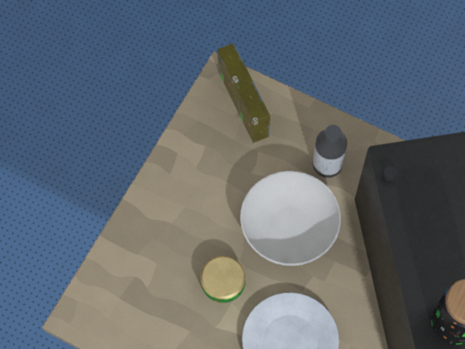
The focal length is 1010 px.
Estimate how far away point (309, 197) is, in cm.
198.8
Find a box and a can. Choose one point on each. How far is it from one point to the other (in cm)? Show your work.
Box: pixel (243, 93), depth: about 198.7 cm
Can: pixel (223, 279), depth: about 190.3 cm
Difference in the image plane: about 35.9 cm
Depth difference = 198.7 - 190.3 = 8.4 cm
Distance = sqrt(difference in the image plane^2 + depth difference^2) = sqrt(35.9^2 + 8.4^2) = 36.9 cm
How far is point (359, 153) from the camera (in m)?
2.040
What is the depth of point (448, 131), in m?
2.873
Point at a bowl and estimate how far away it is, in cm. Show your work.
Pixel: (290, 218)
Edges: (255, 183), (324, 252)
Size in the image = sqrt((324 - 255)^2 + (252 - 183)^2) = 98 px
Physical size: about 18.9 cm
Depth = focal length * physical size / size in the image = 1010 * 18.9 / 98 = 194.8 cm
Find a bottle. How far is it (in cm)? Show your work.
Pixel: (329, 152)
Edges: (315, 148), (345, 154)
Size in the image = sqrt((345 - 315)^2 + (154 - 148)^2) = 31 px
Physical size: about 5.8 cm
Depth = focal length * physical size / size in the image = 1010 * 5.8 / 31 = 189.0 cm
